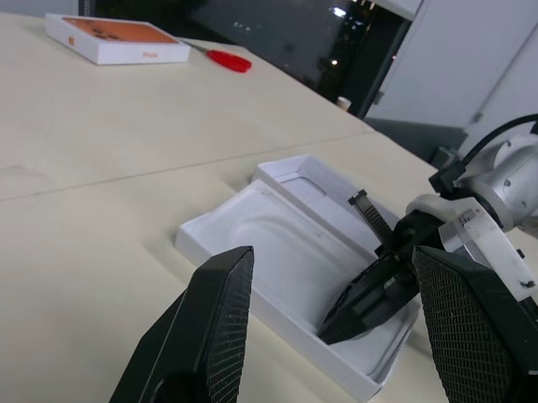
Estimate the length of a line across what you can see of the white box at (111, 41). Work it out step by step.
Real size ≈ 20.2 cm
Endpoints: (51, 37), (190, 48)
Size in the image = √((190 - 51)² + (48 - 37)²) = 139 px
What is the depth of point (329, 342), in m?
0.243
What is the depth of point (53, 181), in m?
0.279
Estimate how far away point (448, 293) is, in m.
0.081
